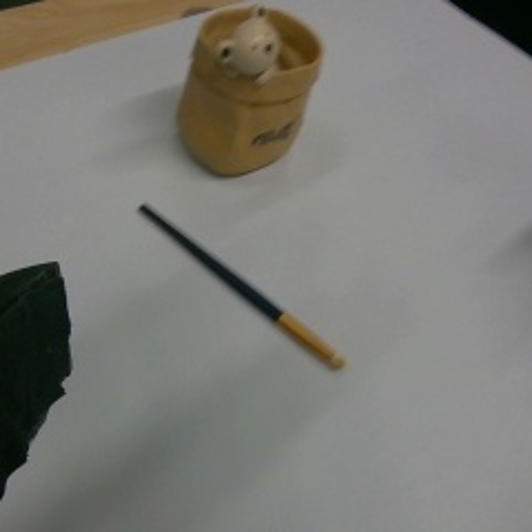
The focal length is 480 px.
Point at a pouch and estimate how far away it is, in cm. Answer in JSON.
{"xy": [247, 94], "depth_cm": 26.9}
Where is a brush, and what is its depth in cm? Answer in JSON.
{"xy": [240, 287], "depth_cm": 27.4}
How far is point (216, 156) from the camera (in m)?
0.304
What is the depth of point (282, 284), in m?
0.283
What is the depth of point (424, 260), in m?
0.315
